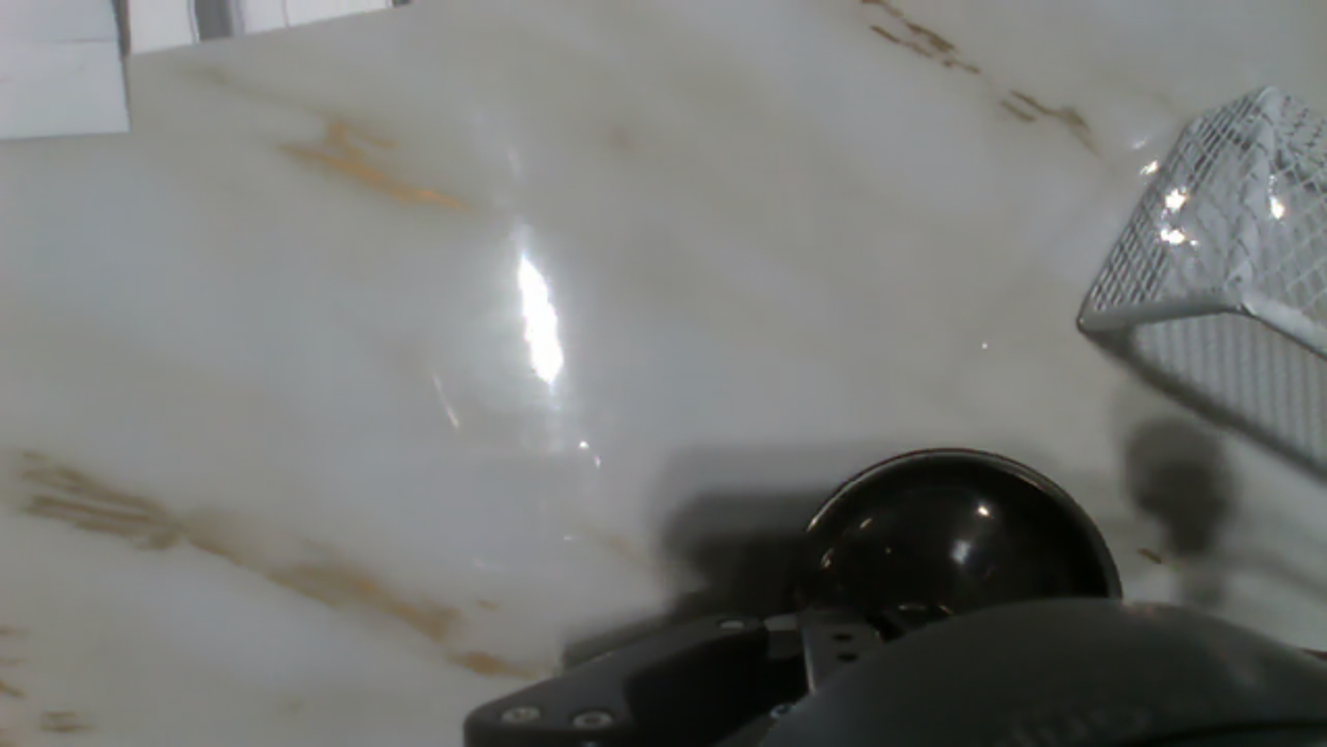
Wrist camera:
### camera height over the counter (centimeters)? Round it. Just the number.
22

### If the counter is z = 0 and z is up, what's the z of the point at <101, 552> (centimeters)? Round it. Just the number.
0

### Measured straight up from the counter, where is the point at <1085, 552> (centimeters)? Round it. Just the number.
2

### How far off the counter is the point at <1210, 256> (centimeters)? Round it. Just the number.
4

